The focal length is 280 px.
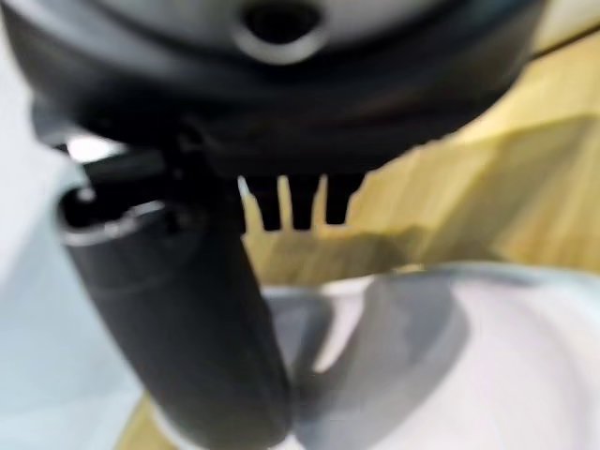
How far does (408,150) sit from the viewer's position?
2.58 inches

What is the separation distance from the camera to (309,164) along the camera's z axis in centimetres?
6.8

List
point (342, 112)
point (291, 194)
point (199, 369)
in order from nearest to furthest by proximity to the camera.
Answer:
point (342, 112)
point (199, 369)
point (291, 194)

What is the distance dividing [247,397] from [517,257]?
0.161 metres

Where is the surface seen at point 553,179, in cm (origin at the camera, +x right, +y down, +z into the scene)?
(14.8, -3.2, 16.6)

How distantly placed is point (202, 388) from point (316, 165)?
75mm

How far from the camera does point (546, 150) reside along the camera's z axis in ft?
0.576

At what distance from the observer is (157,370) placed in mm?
81

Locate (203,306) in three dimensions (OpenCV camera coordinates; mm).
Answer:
(-24, 18, 72)

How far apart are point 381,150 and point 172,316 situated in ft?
0.205

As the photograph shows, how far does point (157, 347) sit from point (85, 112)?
0.057 meters

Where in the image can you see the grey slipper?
(450, 376)

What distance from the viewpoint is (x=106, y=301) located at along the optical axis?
0.067m

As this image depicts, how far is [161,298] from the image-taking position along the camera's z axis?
0.066 meters

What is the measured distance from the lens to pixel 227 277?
7.4 centimetres

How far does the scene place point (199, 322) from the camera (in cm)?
7.4

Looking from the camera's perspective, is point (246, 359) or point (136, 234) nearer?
point (136, 234)

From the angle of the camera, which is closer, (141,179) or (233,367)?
(141,179)
